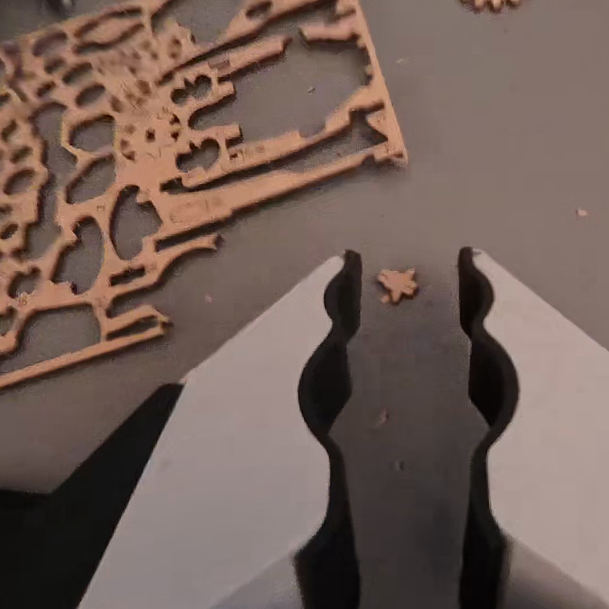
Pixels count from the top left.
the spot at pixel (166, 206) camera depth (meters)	0.218
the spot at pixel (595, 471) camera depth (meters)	0.073
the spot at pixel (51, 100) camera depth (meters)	0.266
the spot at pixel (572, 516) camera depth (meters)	0.068
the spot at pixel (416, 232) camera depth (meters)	0.186
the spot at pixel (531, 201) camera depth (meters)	0.177
